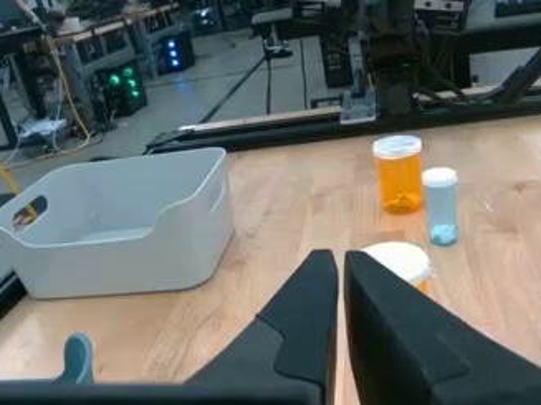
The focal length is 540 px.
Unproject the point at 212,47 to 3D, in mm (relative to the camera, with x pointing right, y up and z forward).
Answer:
(-559, 1508, 5172)

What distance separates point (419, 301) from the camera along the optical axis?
8.0 centimetres

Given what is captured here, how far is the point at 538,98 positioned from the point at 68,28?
13.822 feet

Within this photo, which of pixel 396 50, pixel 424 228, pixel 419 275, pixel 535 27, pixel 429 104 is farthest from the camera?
pixel 535 27

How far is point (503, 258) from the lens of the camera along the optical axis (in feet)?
1.34

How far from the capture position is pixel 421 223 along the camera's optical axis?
0.48 metres

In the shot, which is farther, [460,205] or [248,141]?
[248,141]

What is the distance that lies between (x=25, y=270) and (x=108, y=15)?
15.164ft

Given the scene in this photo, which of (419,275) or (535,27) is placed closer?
(419,275)

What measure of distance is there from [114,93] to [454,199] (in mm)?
4426

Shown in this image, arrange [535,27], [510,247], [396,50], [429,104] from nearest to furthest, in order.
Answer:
[510,247]
[396,50]
[429,104]
[535,27]

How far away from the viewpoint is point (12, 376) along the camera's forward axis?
0.40 metres

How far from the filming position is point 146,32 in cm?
491.5

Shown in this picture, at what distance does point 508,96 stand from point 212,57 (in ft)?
15.90

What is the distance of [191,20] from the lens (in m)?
4.90

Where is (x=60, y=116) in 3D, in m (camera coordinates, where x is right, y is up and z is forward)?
(-1.709, 0.703, 4.406)

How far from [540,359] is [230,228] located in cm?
29.6

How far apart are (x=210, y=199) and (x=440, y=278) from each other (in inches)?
7.86

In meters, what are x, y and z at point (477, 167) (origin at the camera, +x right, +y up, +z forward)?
(0.223, 0.038, 0.568)

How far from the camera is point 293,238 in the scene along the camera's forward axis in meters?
0.50

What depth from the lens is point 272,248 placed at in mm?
494

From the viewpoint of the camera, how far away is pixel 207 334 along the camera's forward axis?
39.4 centimetres

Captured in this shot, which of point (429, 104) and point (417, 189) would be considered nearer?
point (417, 189)
